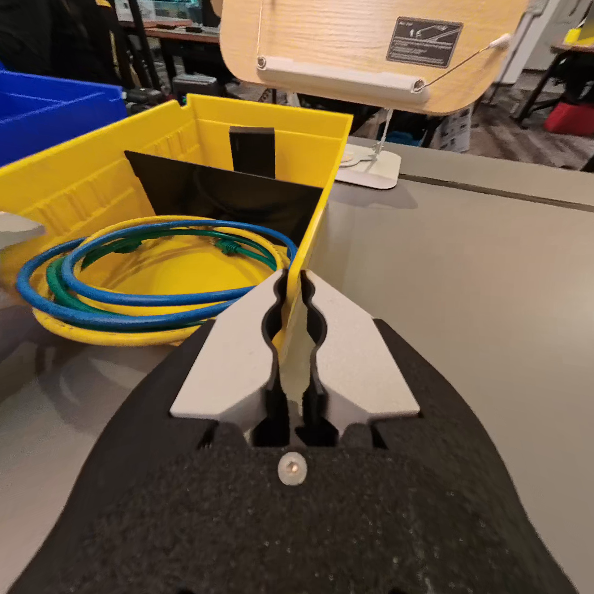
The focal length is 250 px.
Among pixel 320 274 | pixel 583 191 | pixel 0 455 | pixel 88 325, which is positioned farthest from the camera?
pixel 583 191

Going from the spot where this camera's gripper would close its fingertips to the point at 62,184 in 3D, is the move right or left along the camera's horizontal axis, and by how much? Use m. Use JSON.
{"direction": "left", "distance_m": 0.183}

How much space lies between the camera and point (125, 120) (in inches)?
9.30

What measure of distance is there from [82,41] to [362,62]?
122.7 centimetres

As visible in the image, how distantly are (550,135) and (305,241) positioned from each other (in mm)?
4443

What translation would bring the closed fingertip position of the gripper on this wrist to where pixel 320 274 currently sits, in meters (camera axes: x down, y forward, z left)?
(-0.009, 0.111, -0.026)

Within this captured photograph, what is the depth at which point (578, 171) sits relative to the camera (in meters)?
0.482

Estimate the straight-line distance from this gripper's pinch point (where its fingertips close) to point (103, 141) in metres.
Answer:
0.218

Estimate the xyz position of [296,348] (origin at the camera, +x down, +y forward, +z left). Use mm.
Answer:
(43, 205, 0)

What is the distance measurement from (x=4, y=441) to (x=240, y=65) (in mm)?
450

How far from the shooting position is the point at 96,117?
0.970 feet

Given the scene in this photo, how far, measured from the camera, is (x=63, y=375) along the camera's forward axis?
0.181 metres

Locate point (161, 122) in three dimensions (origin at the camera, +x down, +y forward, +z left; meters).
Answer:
(-0.193, 0.275, 0.150)

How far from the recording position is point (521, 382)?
19.5cm

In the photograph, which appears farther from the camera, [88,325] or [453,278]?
[453,278]

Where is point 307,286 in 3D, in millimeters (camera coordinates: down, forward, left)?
(-5, 123, -5)

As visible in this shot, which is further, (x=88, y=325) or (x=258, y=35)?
(x=258, y=35)

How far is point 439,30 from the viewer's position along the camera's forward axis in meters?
0.274

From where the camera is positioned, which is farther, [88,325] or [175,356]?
[88,325]

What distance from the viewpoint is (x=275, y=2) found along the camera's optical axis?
30.5 centimetres

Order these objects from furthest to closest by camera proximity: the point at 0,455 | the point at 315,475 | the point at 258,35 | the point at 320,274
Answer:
the point at 258,35, the point at 320,274, the point at 0,455, the point at 315,475

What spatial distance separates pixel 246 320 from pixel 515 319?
0.267 metres

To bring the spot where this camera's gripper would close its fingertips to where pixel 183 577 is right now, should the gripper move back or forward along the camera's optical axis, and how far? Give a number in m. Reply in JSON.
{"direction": "back", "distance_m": 0.115}

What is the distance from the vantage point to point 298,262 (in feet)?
0.440

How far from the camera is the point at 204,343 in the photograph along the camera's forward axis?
0.276ft

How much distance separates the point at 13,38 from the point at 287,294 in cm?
114.7

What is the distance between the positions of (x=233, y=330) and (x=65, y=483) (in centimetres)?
15.2
